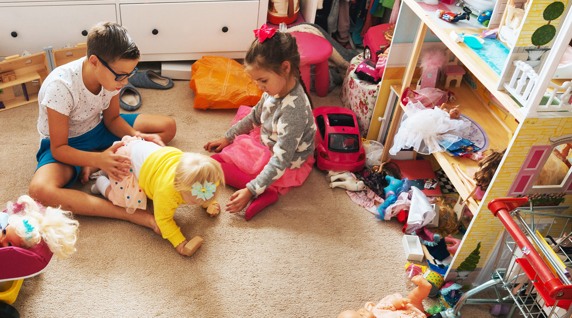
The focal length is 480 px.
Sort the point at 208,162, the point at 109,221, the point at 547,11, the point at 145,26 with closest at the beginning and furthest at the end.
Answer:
the point at 547,11 → the point at 208,162 → the point at 109,221 → the point at 145,26

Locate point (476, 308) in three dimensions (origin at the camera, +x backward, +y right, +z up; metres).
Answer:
(-1.78, 0.69, -0.54)

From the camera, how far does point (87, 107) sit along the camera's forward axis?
6.44 ft

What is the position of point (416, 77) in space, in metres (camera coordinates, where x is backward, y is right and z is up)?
(-2.26, 0.59, 0.37)

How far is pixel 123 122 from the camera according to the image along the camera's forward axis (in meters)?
2.16

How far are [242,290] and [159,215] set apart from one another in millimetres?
415

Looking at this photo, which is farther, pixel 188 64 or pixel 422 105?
pixel 188 64

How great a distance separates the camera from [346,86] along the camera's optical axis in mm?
2681

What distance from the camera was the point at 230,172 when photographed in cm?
214

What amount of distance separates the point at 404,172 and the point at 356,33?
141 cm

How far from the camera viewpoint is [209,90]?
2.64 meters

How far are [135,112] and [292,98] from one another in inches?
40.9

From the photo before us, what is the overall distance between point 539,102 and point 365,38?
1.44m

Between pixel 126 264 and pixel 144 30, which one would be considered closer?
pixel 126 264

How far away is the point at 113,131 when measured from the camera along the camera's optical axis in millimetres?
2164

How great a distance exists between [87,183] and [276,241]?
0.89 metres

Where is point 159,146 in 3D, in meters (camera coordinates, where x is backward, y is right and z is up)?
(-2.01, -0.53, 0.05)

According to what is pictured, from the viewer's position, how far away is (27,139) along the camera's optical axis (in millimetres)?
2323

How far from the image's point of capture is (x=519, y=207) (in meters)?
1.51

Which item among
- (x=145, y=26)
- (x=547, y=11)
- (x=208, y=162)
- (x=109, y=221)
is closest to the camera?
(x=547, y=11)

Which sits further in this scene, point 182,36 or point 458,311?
point 182,36

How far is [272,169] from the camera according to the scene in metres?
2.02

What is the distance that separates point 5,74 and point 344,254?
198 centimetres
